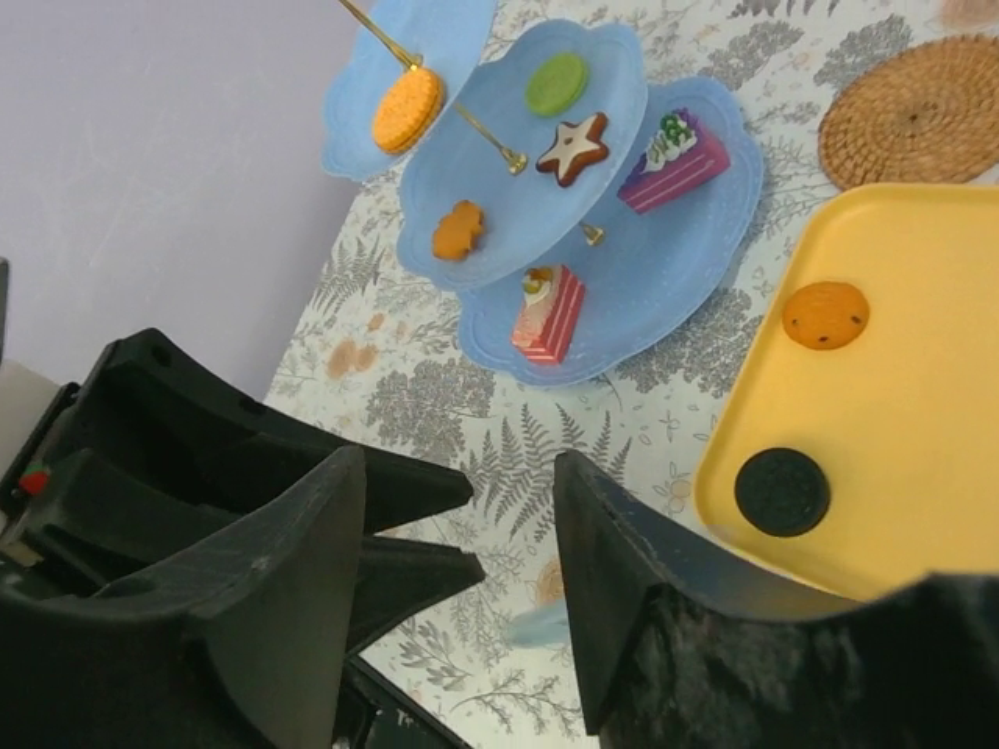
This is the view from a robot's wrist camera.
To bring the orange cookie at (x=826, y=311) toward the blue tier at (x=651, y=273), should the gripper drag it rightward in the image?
No.
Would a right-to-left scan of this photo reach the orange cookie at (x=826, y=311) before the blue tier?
Yes.
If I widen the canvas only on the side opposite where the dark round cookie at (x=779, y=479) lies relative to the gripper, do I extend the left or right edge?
Left.
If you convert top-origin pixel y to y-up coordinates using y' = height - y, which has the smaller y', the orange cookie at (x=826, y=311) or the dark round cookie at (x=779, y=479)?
The dark round cookie.
